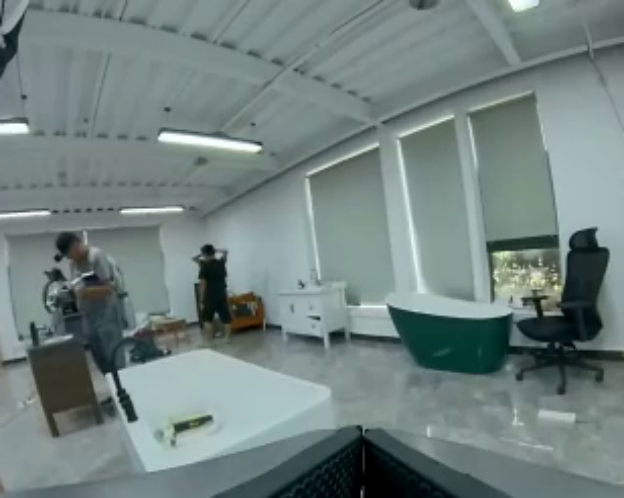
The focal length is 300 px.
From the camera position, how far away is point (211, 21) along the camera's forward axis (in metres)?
1.898

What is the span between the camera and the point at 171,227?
5619mm

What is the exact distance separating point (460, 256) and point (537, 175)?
109.5 centimetres

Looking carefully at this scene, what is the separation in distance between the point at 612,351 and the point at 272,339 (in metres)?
4.210

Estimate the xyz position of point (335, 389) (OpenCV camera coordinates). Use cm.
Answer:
(17.0, 116.6, 237.3)

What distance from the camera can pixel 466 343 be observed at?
84.74 inches

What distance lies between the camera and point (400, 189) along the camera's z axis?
337.0 centimetres

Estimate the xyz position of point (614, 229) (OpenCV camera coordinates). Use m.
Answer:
(2.366, -0.214, 1.723)

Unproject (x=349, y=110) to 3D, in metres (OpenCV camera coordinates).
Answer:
(0.356, -1.445, 3.047)

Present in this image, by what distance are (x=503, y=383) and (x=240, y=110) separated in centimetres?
353.7

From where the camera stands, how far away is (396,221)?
3.415m

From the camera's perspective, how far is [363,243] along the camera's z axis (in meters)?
3.839

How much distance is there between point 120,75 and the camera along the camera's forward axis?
2.257 m

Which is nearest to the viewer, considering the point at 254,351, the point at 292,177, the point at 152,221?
the point at 254,351

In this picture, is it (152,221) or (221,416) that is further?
(152,221)

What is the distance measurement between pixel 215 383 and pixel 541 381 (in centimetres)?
230.6

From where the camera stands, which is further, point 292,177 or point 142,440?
point 292,177

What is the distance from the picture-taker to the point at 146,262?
215.33 inches

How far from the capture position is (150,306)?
5.499m

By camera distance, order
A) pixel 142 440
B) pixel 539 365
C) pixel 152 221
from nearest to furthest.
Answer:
1. pixel 142 440
2. pixel 539 365
3. pixel 152 221

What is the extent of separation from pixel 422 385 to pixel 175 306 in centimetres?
483.1

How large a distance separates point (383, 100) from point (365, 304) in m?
2.471

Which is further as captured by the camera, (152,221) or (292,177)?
(152,221)
